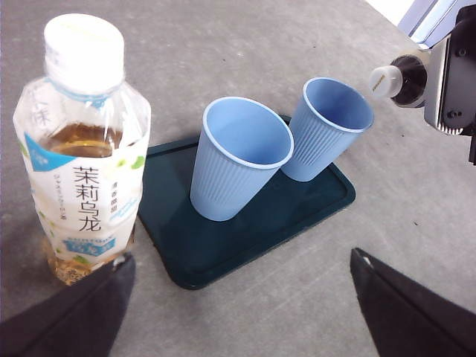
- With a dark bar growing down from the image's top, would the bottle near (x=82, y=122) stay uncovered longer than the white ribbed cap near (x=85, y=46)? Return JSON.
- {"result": "yes"}
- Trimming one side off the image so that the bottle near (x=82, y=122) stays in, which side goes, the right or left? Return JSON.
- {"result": "right"}
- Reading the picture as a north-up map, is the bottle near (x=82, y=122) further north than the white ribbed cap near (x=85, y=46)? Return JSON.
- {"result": "no"}
